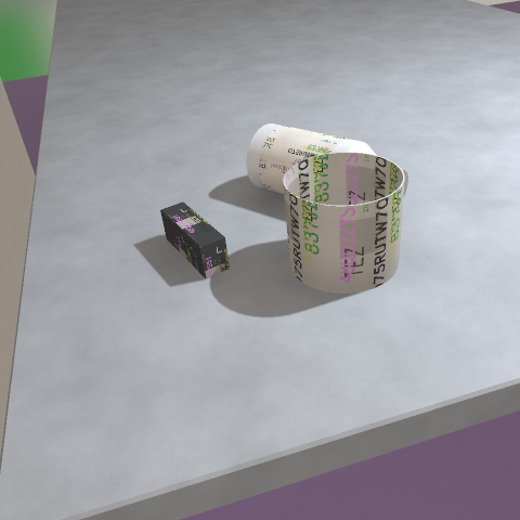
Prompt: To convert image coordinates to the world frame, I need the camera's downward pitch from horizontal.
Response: 34°.

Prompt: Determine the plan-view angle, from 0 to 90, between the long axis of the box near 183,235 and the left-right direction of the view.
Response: 58°.

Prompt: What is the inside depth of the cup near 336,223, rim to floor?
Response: 6.7 centimeters.

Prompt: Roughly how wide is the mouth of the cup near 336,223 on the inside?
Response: 8.3 centimeters.

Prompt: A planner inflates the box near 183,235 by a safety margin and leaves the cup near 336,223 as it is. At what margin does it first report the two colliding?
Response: 4.7 centimeters.

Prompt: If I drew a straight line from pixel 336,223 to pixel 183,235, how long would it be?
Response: 13.0 centimeters.

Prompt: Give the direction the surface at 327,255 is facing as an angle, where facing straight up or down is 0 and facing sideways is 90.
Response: 90°.

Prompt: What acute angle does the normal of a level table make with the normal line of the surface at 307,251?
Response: 89°.

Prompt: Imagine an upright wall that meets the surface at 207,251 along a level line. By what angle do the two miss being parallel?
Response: 0°.

